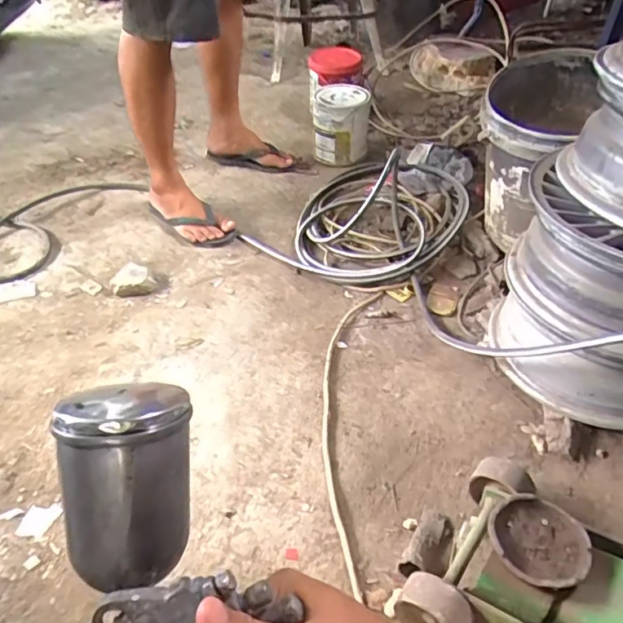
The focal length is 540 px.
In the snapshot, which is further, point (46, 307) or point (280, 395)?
point (46, 307)

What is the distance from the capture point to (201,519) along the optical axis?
81.9cm

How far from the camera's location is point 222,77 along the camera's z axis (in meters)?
1.48

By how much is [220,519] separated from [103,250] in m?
0.82

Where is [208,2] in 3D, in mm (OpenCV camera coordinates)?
(-219, -657, 1146)

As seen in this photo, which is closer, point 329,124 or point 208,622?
point 208,622

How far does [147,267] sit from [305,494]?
2.310ft

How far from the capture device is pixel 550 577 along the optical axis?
0.63m

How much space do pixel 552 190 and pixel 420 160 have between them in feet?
2.86

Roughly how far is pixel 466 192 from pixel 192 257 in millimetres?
781

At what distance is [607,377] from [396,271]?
526 millimetres

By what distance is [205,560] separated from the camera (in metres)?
0.77

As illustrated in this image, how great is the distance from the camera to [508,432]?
0.94 meters

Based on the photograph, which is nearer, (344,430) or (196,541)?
(196,541)

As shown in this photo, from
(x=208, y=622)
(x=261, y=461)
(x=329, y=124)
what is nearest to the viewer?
(x=208, y=622)

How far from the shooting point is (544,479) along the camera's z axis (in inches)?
33.95

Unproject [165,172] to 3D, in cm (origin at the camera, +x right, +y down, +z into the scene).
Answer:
(-37.3, -35.5, 138.2)

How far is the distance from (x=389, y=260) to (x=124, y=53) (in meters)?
0.74

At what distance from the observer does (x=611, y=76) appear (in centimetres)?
68.9

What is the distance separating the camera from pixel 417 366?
42.54 inches

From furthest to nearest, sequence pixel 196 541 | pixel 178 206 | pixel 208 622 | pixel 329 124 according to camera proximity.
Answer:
1. pixel 329 124
2. pixel 178 206
3. pixel 196 541
4. pixel 208 622

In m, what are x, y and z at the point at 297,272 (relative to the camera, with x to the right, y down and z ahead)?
(-0.035, -0.094, 1.317)

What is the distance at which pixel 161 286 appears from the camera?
4.216 feet
